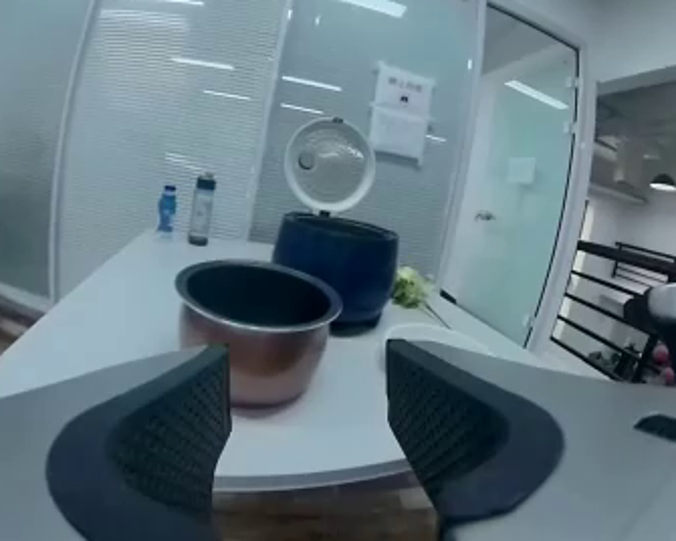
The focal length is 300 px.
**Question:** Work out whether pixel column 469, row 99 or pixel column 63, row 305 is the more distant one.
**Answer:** My answer is pixel column 469, row 99.

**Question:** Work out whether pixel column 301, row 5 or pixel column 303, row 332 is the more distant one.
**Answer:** My answer is pixel column 301, row 5.

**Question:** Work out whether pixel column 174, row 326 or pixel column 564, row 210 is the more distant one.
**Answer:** My answer is pixel column 564, row 210.

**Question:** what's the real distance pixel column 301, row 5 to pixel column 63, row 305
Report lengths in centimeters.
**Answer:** They're about 163.6 centimetres apart.

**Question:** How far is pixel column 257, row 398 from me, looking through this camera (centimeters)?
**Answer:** 39.2 centimetres from the camera.

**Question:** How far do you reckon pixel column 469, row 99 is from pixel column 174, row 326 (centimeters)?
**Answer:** Estimated: 178.1 centimetres.

